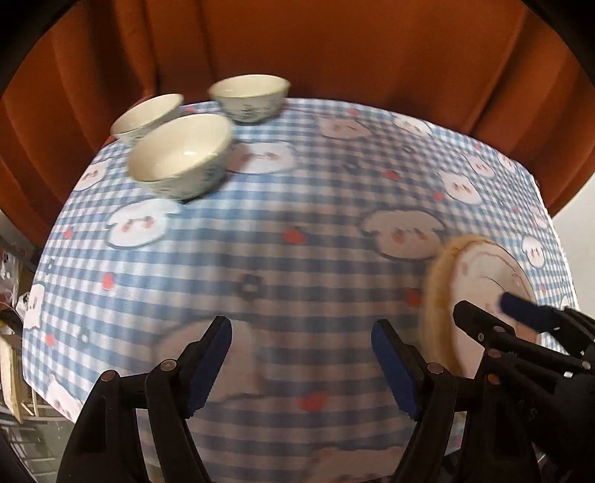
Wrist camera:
Q1. the surface at 127,372 further from lens than the surface at 301,174
A1. no

Q2. Find the depth of the surface at 313,446. [inches]
A2. The camera is separated from the surface at 313,446 by 5.6 inches.

Q3. What distance is there between the surface at 286,198 and the surface at 217,429? [inches]
A3. The segment joining the surface at 286,198 and the surface at 217,429 has a length of 9.6 inches.

